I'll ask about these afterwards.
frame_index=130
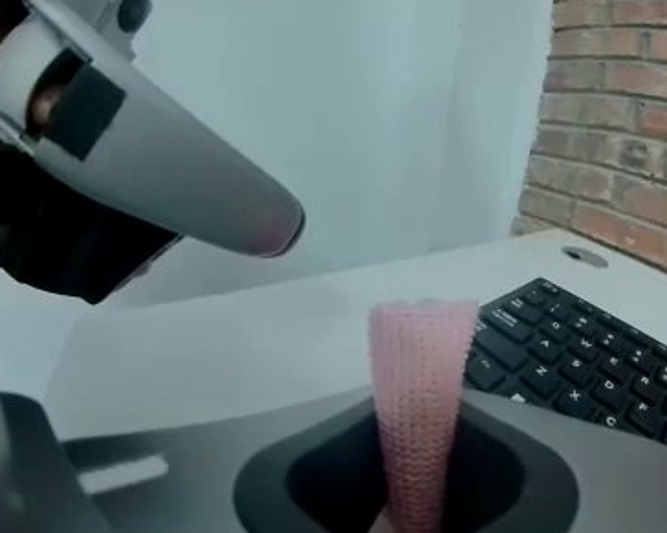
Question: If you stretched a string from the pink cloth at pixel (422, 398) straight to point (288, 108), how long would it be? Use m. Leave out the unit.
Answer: 0.437

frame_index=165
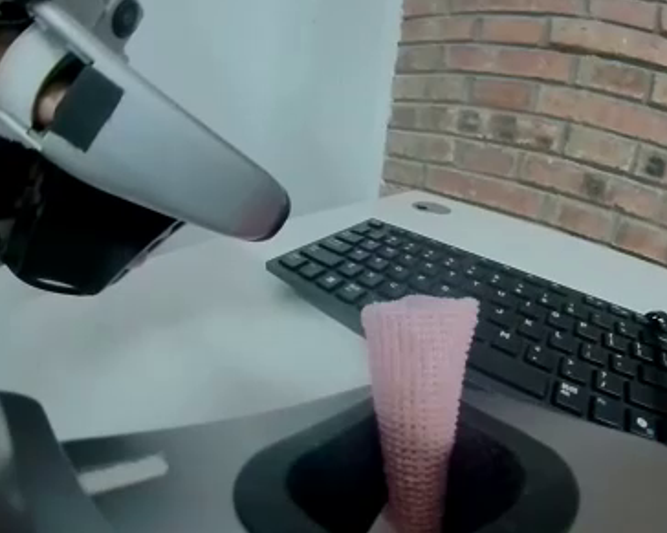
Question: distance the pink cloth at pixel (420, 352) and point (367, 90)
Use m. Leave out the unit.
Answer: 0.567

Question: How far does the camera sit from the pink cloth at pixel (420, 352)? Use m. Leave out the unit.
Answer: 0.068

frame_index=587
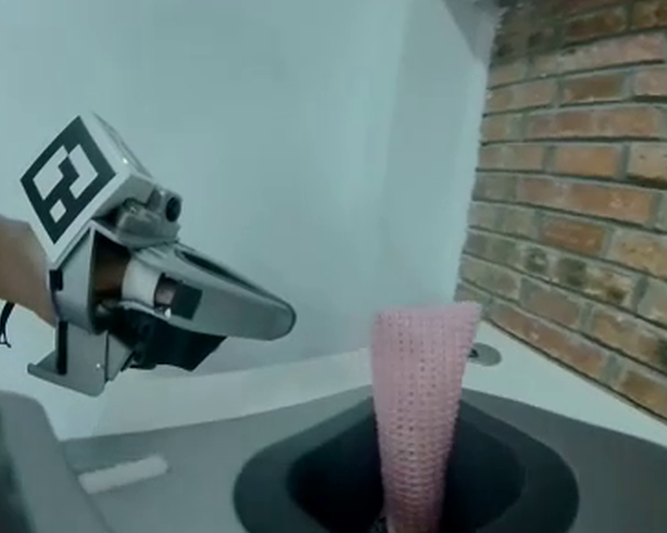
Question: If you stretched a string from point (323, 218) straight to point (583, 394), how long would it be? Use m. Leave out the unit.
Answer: 0.509

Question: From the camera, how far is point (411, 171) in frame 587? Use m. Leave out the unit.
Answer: 0.487

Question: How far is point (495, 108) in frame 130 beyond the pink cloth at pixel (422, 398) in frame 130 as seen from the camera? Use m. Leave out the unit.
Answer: 0.282

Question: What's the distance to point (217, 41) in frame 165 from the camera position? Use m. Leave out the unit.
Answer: 0.342

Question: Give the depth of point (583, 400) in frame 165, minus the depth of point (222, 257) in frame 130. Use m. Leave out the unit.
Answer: -0.378

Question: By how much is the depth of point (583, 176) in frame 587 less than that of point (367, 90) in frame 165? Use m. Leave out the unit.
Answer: 0.217

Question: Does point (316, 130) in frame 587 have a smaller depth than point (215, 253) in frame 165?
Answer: no

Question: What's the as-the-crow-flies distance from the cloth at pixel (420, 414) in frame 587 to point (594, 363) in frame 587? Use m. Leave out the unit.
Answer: 0.416

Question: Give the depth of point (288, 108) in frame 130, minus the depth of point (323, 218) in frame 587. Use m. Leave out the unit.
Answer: -0.116

